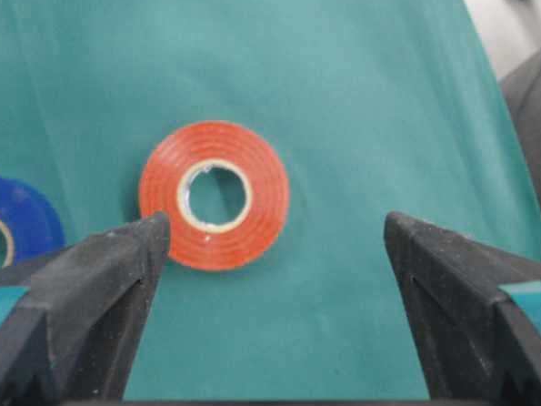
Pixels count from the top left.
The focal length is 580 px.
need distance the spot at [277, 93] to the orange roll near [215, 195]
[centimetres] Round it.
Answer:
6 cm
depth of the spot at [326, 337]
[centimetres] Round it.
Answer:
31 cm
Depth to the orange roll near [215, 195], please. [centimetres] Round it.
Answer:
31 cm
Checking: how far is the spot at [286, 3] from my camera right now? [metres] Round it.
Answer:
0.32 m
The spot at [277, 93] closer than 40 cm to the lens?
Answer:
yes
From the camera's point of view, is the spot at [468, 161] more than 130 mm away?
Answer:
yes
